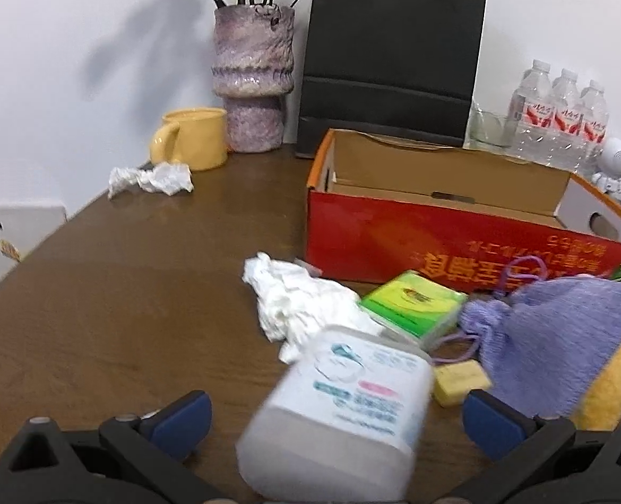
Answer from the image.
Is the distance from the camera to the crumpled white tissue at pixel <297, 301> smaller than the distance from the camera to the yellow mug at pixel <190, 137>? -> Yes
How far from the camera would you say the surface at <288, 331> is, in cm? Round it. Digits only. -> 23
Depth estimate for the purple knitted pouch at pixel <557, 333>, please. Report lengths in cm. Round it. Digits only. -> 16
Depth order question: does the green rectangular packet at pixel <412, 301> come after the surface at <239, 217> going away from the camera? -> No
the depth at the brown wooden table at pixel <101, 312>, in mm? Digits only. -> 256
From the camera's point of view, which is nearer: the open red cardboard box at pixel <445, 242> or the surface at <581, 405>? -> surface at <581, 405>
